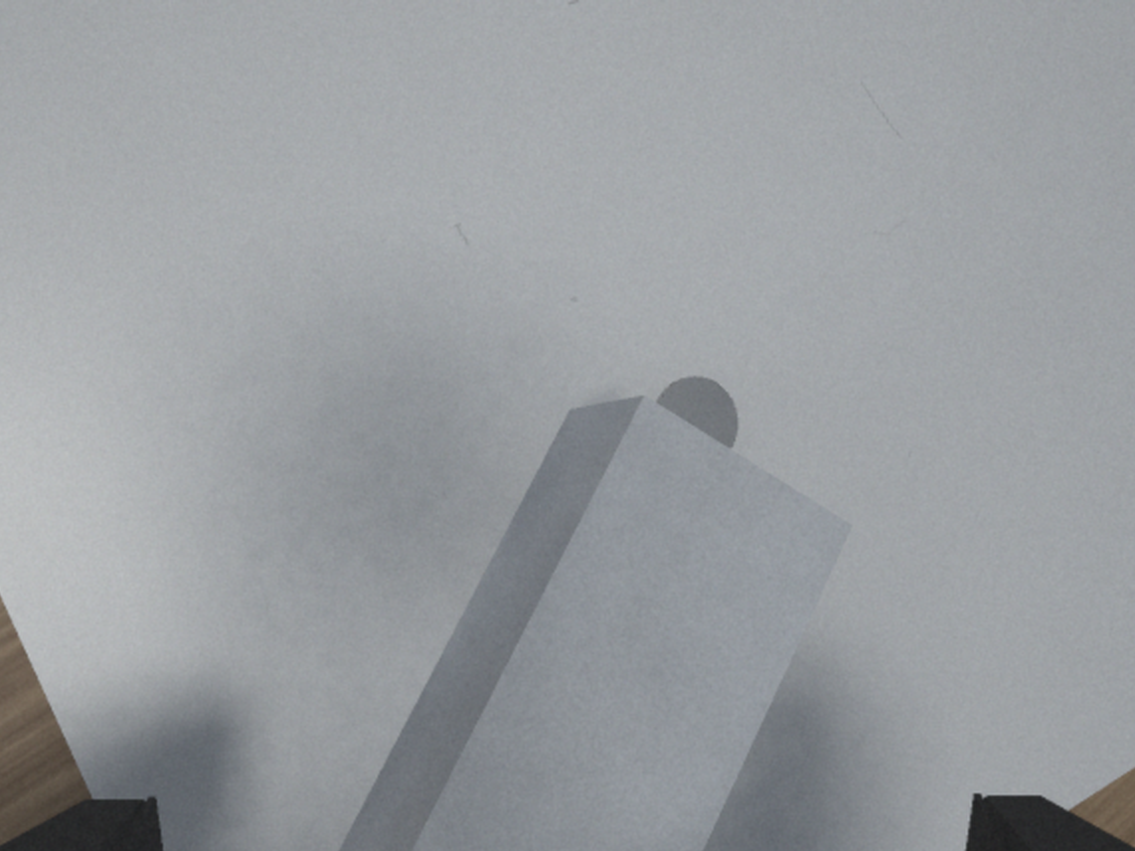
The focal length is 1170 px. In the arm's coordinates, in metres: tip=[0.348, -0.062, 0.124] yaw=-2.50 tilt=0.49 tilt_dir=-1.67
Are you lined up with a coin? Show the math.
Coin: pixel (702, 406)
Where the gripper would land: (476, 768)
Gap right in the image ≈ 0.054 m
Gap up in the image ≈ 0.059 m
Image right, in the arm's axes = (cos(yaw), sin(yaw)) = (cos(-2.50), sin(-2.50)) = (-0.801, -0.598)
Image up, in the arm's axes = (-sin(yaw), cos(yaw)) = (0.598, -0.801)
Move = gap right * image right + gap up * image up = 0.054 * (-0.801, -0.598) + 0.059 * (0.598, -0.801) = (-0.008, -0.080) m
Target = tip + move = (0.348, -0.062) + (-0.008, -0.080) = (0.340, -0.142) m
Length of the move = sqrt((-0.008)^2 + (-0.080)^2) = 0.080 m
Lined up (within 0.02 m)? 0.080 >= 0.02, so no
